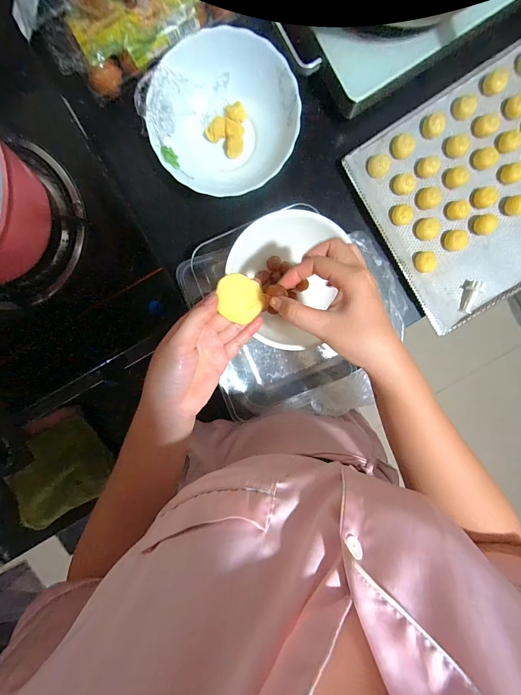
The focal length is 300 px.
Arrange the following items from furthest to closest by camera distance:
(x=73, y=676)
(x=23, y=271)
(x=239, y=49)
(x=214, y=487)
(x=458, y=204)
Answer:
(x=458, y=204), (x=239, y=49), (x=23, y=271), (x=214, y=487), (x=73, y=676)

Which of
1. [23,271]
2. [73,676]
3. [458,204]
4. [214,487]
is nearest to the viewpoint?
[73,676]

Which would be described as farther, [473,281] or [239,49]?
[473,281]

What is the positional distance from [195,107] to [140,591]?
53.5 centimetres

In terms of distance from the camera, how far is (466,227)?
46.8 centimetres

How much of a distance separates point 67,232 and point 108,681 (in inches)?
16.46

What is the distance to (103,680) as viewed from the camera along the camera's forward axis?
143mm

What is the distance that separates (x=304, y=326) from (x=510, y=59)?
551 mm

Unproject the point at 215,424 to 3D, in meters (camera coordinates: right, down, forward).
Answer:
(-0.066, 0.113, 0.449)

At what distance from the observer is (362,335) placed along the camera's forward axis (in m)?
0.265

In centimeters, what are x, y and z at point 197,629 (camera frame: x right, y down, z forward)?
(-3.2, 14.2, 15.3)

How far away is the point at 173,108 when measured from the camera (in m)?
0.410

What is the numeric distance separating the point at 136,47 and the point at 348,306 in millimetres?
445

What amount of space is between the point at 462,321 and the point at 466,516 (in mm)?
303

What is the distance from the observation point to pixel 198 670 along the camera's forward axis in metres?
0.142

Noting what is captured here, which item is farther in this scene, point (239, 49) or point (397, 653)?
point (239, 49)

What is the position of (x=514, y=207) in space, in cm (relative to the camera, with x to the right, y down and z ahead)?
(37.4, -20.6, 44.8)

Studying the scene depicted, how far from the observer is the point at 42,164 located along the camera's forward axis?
1.215 feet

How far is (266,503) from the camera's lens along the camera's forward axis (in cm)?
21.0

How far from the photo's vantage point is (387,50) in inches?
15.70

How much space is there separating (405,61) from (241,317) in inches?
16.11

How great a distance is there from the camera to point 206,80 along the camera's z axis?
0.412m

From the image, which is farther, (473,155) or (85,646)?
(473,155)
